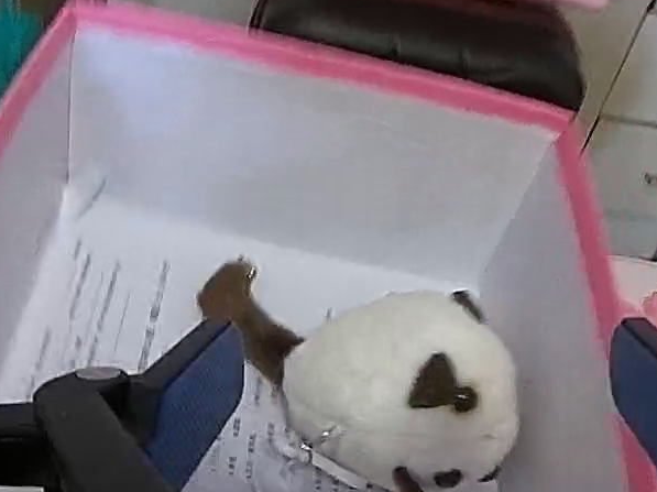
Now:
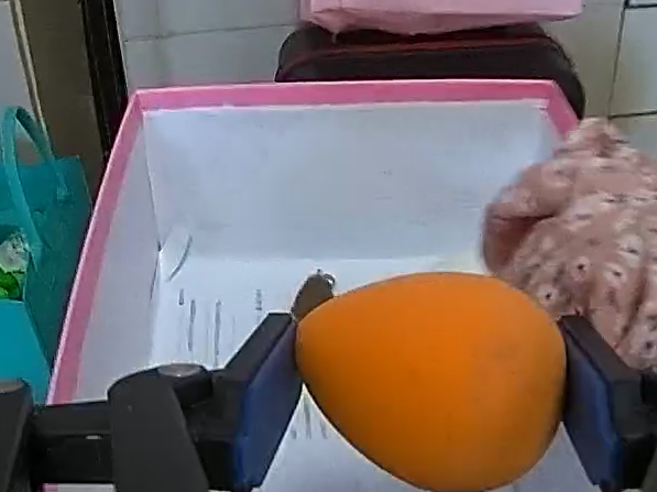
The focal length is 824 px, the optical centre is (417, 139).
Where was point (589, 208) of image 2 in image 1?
moved
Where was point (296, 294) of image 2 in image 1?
[208, 278]
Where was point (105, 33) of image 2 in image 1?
out of view
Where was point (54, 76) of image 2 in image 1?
out of view
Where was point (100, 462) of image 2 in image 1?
on the gripper
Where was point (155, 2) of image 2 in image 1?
out of view
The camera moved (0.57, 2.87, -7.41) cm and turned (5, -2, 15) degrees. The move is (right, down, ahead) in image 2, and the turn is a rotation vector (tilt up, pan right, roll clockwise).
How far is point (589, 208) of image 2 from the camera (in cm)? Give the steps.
Same point in image 1: it moved, so can't triangulate
Estimated depth ≈ 17.0 cm
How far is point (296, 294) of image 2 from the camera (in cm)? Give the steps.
Same point in image 1: (208, 278)
Lens distortion: too large to triangulate
Estimated depth ≈ 41.1 cm
